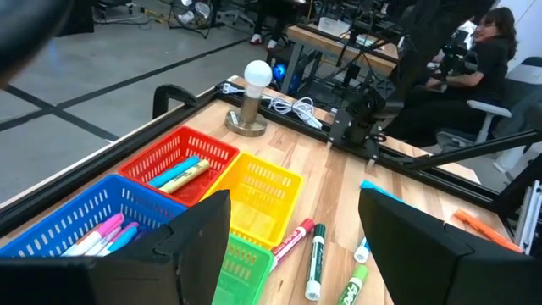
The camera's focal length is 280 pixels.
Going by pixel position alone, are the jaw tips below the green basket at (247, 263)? No.
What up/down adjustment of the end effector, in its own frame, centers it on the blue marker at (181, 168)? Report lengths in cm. Down: 11.7cm.
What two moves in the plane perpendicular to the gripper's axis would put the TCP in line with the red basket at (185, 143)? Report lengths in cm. Left: 16.4cm; down: 8.9cm.
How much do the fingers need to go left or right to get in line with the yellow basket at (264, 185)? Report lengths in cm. Left: 2.5cm.
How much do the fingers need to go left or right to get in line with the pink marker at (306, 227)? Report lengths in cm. Right: 3.9cm.
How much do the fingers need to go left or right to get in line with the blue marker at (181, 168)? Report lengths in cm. Left: 16.0cm.
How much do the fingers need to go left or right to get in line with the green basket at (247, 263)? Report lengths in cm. Left: 4.0cm.
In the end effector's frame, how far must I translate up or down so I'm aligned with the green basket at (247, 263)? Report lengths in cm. Down: 17.4cm.
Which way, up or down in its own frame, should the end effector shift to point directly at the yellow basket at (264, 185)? Down.
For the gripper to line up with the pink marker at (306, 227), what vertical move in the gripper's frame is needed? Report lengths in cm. Down: 19.0cm.
